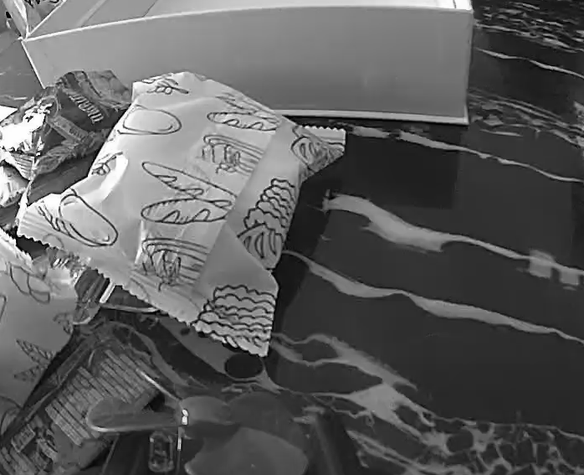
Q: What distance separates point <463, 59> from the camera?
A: 0.21m
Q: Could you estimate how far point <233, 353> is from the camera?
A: 0.17m
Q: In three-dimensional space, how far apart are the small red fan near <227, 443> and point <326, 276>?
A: 0.09m
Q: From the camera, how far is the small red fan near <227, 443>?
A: 0.10m
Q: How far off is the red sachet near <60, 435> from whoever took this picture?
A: 0.14m
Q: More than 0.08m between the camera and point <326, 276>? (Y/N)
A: Y
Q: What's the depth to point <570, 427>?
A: 0.14m
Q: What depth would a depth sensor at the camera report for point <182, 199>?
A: 0.15m
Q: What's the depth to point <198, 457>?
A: 0.10m
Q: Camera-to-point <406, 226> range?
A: 0.19m
